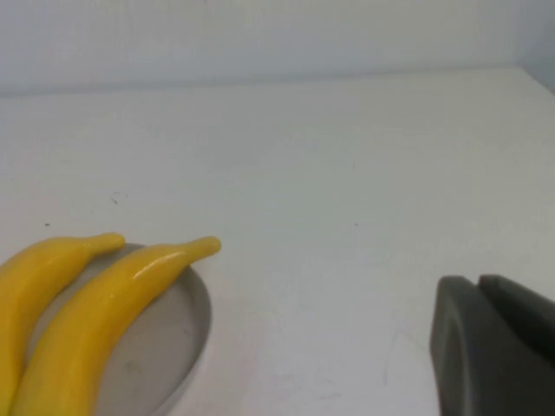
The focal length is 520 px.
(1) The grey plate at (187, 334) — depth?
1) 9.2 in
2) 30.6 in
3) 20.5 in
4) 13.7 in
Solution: 4
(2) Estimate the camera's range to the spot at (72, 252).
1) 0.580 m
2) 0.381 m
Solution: 2
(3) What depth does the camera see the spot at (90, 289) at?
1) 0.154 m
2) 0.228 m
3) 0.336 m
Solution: 3
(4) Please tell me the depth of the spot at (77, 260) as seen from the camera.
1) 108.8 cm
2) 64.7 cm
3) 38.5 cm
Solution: 3
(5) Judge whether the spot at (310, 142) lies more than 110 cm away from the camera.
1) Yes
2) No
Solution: 2
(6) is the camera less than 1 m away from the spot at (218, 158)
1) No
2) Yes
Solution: 2
